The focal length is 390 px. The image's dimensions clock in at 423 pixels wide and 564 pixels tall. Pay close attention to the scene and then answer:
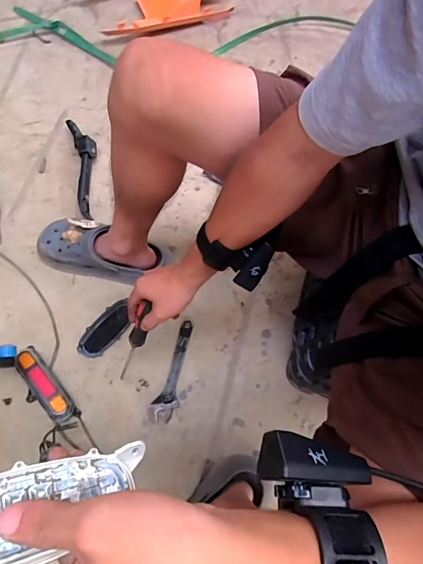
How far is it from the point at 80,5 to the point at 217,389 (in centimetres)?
114.0

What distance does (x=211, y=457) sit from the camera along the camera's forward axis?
0.675m

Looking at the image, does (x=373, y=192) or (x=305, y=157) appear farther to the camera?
(x=373, y=192)

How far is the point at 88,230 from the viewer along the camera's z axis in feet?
2.473

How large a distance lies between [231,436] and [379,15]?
0.631 meters

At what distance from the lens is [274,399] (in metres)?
0.711

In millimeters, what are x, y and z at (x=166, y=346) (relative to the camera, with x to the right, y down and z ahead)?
(-86, 124, 750)

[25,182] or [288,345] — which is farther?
[25,182]

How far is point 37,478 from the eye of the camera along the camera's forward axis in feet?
0.761

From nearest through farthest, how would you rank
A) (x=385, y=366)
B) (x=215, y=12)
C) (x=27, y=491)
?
(x=27, y=491), (x=385, y=366), (x=215, y=12)

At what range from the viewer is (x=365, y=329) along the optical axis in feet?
1.529

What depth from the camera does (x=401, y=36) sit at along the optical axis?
24.4 centimetres

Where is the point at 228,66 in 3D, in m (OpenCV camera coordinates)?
(0.018, -0.232, 0.417)

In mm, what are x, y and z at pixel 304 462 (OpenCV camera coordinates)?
(58, 113, 242)

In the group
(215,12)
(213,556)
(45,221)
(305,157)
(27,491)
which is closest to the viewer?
(213,556)

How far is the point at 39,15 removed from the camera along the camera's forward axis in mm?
1079

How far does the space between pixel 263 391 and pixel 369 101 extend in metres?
0.552

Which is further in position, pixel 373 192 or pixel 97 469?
pixel 373 192

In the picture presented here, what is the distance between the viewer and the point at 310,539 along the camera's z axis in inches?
7.97

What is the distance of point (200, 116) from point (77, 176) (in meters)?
0.572

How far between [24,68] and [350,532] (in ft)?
3.961

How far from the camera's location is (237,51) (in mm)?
1023

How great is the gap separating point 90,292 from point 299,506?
2.134ft
